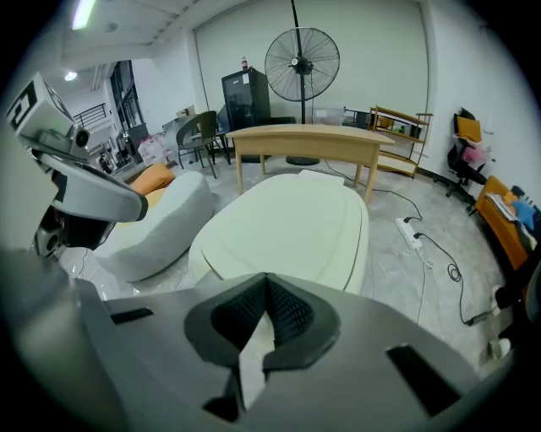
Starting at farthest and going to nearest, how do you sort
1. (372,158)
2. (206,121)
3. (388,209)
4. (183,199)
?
(206,121) → (388,209) → (183,199) → (372,158)

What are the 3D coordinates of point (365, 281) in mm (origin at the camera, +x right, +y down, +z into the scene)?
(399, 284, 416)

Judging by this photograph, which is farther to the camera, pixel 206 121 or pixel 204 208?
pixel 206 121

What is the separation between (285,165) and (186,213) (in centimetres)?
113.9

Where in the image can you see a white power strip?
(409, 232)

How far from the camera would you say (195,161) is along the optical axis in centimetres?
203.1

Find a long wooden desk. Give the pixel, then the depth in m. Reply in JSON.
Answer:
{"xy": [306, 137], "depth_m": 0.534}

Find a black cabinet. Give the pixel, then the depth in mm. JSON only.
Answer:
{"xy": [246, 96], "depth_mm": 1045}

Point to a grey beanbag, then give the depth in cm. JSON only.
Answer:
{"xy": [165, 216], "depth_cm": 49.6}

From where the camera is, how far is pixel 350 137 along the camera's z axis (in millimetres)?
423

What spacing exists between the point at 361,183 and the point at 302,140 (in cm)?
79.7

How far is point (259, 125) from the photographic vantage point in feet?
4.139

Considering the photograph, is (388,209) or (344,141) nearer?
(344,141)

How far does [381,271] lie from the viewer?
430 millimetres

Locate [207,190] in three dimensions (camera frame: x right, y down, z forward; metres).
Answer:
(-0.416, -0.155, 0.810)

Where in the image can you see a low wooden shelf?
[397,122]

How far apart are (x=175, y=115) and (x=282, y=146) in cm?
294.4

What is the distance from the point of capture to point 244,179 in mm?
1218

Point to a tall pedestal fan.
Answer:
(303,56)

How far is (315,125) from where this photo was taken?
79.1 cm

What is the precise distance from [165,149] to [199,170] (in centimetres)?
132.5

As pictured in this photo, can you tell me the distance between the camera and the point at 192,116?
169.3 centimetres

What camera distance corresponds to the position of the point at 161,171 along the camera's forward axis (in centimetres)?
77.2
